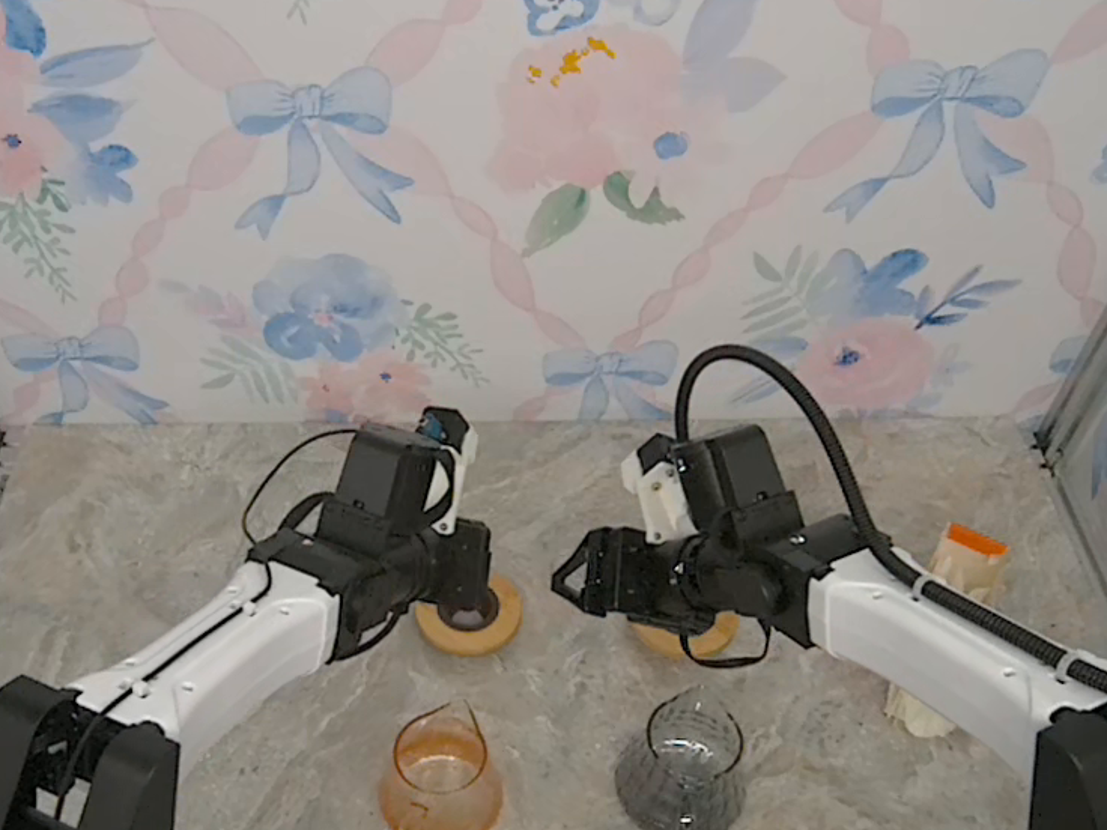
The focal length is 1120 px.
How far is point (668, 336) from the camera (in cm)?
117.0
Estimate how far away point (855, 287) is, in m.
1.13
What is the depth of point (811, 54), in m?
0.95
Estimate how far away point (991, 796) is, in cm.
96.9
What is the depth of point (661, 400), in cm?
124.7
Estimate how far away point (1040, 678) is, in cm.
54.9
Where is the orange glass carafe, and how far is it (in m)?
(442, 797), 0.951 m
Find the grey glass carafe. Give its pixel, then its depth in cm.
(677, 784), 88.3 cm
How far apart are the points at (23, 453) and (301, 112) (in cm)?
50.0
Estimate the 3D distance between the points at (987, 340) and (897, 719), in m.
0.44
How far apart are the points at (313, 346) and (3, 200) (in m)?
0.32
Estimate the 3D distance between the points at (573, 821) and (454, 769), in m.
0.11
